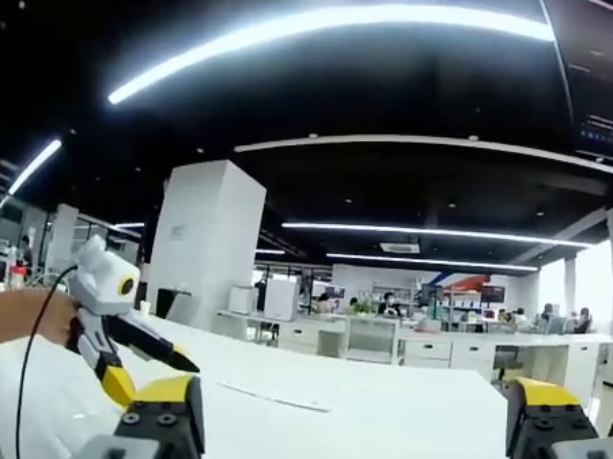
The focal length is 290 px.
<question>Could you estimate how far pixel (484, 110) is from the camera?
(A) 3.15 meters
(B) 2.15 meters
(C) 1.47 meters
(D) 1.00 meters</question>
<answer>B</answer>
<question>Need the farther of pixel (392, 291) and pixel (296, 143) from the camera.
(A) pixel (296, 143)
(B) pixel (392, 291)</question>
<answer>B</answer>
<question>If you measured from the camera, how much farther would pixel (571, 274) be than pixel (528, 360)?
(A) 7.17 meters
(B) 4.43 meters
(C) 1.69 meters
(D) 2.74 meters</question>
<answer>C</answer>
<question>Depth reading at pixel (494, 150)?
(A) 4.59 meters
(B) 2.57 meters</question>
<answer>B</answer>
